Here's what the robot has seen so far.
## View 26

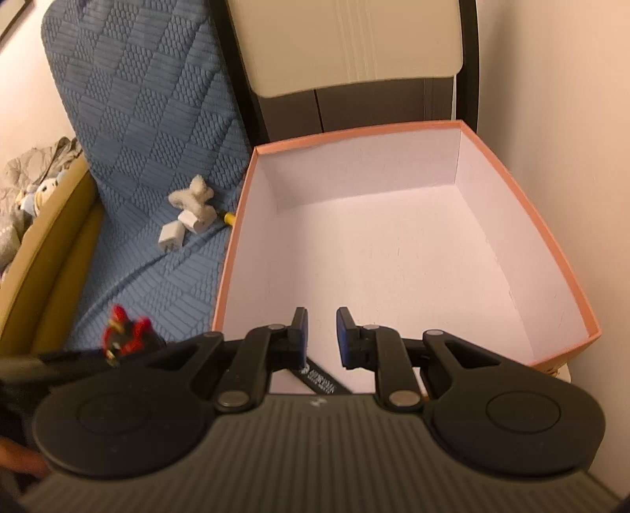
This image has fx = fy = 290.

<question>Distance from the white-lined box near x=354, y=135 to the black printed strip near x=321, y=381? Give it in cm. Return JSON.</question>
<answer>{"value_cm": 31.8}</answer>
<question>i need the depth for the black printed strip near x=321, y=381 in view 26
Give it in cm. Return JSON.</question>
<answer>{"value_cm": 27.3}</answer>
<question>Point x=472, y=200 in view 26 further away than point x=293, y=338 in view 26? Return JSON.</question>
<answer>{"value": true}</answer>
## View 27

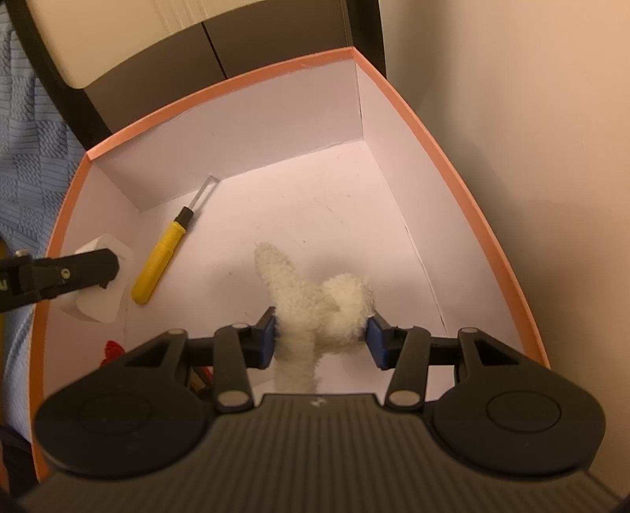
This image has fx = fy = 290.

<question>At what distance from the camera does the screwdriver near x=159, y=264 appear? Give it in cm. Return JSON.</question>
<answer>{"value_cm": 26.1}</answer>
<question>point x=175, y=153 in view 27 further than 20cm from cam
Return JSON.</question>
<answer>{"value": true}</answer>
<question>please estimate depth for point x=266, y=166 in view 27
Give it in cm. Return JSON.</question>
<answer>{"value_cm": 32.1}</answer>
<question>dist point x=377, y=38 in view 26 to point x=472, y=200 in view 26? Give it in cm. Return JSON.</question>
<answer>{"value_cm": 26.5}</answer>
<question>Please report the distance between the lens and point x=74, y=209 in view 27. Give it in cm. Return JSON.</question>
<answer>{"value_cm": 20.2}</answer>
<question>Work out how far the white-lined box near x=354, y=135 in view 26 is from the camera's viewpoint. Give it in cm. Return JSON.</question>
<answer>{"value_cm": 39.1}</answer>
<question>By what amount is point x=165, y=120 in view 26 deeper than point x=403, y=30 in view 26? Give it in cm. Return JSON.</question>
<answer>{"value_cm": 9.9}</answer>
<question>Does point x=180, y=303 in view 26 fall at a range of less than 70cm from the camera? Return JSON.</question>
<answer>{"value": true}</answer>
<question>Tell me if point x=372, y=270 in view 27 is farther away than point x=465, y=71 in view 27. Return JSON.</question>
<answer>{"value": false}</answer>
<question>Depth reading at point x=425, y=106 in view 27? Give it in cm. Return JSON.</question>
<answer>{"value_cm": 45.5}</answer>
